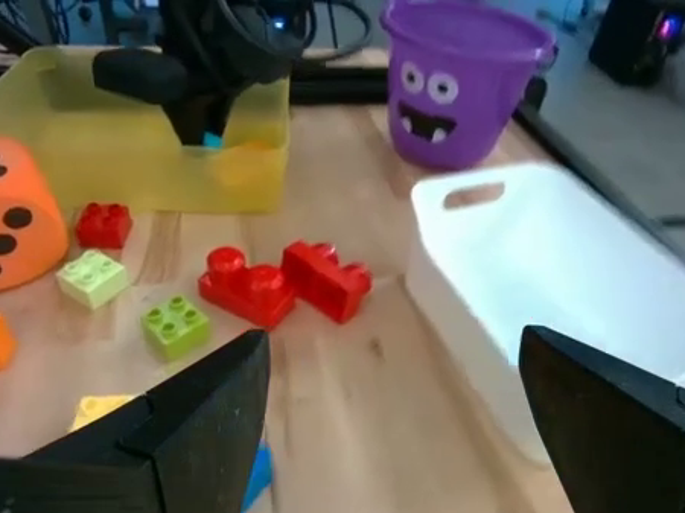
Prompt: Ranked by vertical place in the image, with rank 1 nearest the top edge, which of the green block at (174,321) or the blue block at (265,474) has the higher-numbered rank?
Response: the blue block

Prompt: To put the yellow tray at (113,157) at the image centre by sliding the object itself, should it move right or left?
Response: right

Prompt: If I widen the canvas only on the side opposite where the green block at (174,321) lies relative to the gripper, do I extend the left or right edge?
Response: right

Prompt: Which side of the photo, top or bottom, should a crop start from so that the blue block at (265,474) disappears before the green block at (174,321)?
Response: bottom

